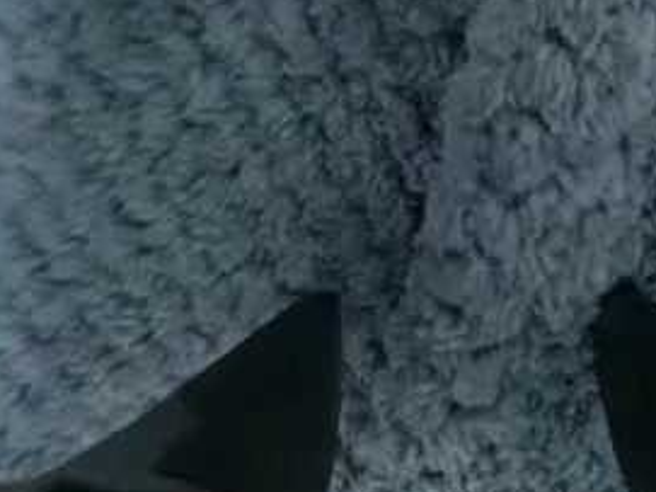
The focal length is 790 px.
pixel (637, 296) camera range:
0.100 m
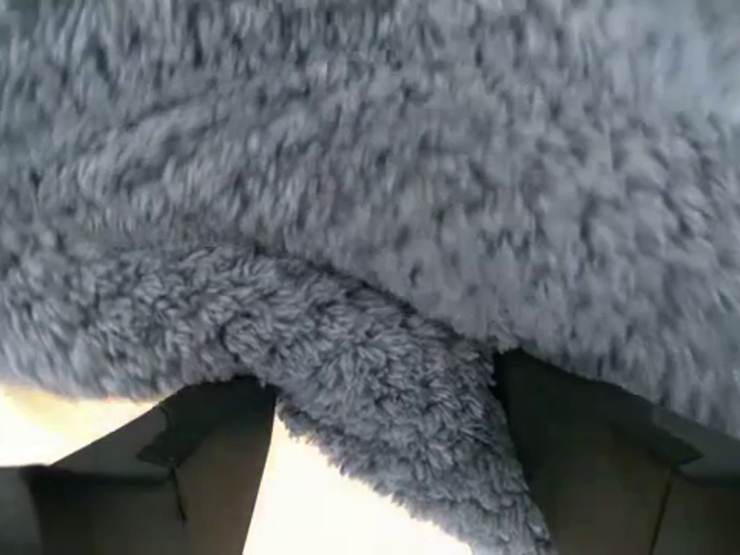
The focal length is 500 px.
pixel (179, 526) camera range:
0.055 m
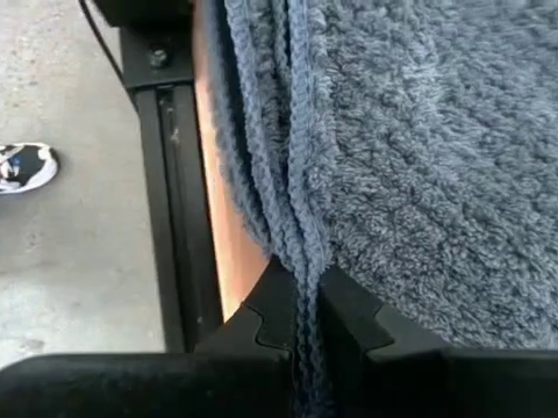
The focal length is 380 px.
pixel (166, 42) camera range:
0.125 m
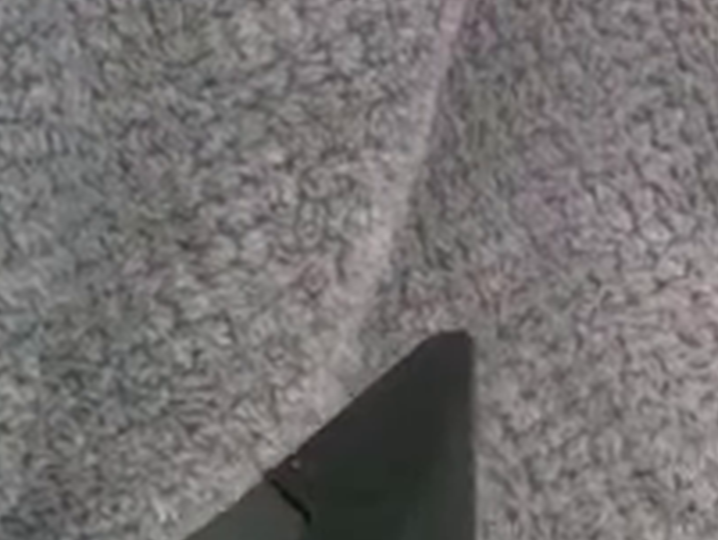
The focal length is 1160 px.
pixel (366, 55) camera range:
0.232 m
